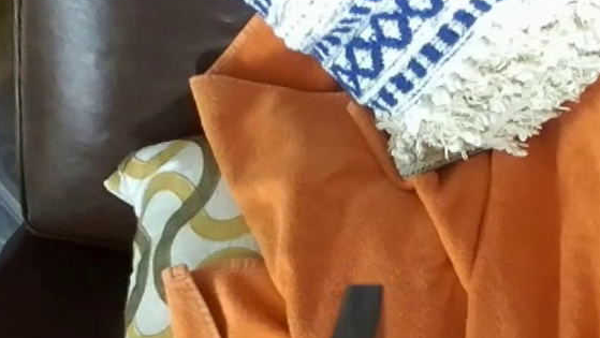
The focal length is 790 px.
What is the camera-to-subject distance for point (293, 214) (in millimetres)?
694

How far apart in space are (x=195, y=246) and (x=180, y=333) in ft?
0.279

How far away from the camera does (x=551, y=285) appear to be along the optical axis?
2.115 ft

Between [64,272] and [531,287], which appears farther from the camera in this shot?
[64,272]

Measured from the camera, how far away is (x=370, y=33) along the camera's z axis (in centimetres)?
65.4

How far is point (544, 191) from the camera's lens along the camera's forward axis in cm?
67.7

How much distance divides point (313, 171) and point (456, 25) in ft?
0.627

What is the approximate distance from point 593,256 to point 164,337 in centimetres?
38.8

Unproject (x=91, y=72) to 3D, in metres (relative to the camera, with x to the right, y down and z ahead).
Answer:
(-0.212, -0.099, 0.885)

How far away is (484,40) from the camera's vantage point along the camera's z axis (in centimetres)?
61.4

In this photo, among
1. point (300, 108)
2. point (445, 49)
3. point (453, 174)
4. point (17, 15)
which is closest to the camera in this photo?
point (445, 49)

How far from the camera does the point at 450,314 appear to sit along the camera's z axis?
0.652 meters

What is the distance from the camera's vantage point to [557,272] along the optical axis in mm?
648

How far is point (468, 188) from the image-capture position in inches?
27.11

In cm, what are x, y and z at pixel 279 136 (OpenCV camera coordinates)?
(-1.7, -3.0, 75.6)

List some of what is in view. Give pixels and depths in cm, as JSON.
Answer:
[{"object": "towel", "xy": [554, 299], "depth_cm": 64.0}]

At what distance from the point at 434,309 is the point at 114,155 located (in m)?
0.431

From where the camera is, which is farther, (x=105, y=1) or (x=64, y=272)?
(x=64, y=272)
